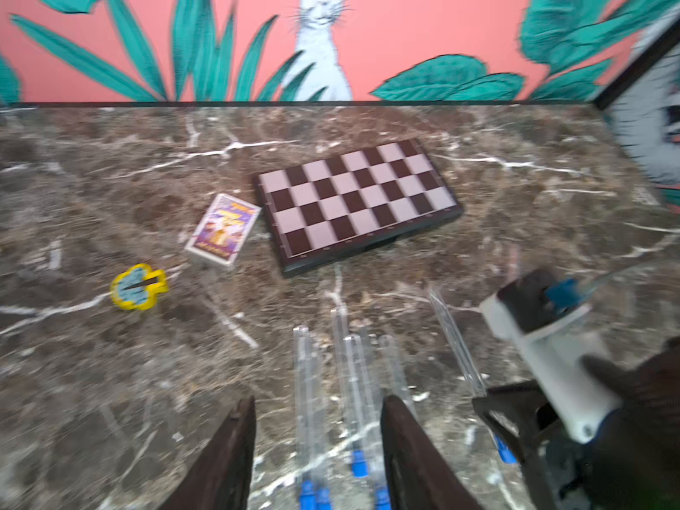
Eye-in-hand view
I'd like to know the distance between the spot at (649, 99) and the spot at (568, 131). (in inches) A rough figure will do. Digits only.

8

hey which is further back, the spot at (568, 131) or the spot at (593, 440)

spot at (568, 131)

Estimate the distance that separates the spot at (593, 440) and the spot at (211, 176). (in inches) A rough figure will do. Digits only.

18

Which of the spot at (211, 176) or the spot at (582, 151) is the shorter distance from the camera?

spot at (211, 176)

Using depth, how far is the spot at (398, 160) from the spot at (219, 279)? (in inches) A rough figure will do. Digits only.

12

